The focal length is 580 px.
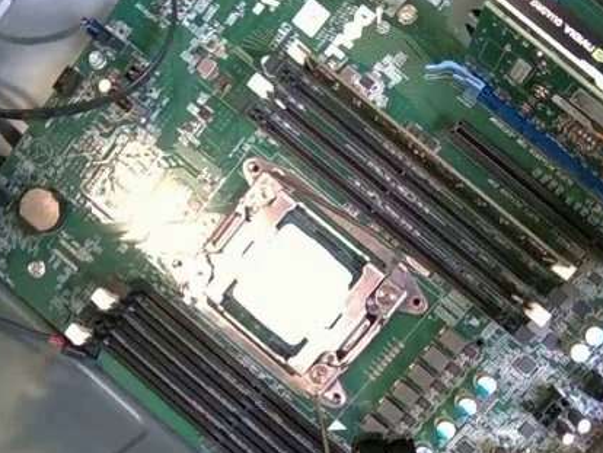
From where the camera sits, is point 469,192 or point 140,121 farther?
point 140,121

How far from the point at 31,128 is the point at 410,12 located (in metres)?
0.182

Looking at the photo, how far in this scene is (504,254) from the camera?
0.238m

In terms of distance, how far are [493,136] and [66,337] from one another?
8.27 inches

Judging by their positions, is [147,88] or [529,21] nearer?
[529,21]

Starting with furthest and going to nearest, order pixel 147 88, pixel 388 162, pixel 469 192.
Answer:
pixel 147 88, pixel 388 162, pixel 469 192

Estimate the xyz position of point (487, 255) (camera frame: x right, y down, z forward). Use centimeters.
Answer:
(8.1, 1.3, 24.4)

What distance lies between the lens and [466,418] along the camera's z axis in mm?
244

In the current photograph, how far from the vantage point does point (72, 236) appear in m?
0.277

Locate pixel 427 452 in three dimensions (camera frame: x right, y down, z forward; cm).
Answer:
(5.5, 9.9, 24.0)

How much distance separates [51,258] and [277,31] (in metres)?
0.149

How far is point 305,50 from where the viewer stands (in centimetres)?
23.3

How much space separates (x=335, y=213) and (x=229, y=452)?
120 mm

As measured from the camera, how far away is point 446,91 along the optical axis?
250 mm

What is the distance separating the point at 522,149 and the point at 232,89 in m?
0.130

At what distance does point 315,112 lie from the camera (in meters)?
0.259

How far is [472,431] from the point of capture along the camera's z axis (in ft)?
0.800

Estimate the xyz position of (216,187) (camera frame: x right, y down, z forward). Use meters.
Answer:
(-0.038, -0.017, 0.266)

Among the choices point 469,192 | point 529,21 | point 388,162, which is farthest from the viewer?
point 388,162

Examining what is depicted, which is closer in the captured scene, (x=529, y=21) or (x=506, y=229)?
(x=529, y=21)

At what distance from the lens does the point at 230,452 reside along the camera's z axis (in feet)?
0.846

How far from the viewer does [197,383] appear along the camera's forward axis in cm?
26.2

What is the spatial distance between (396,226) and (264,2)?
116 millimetres
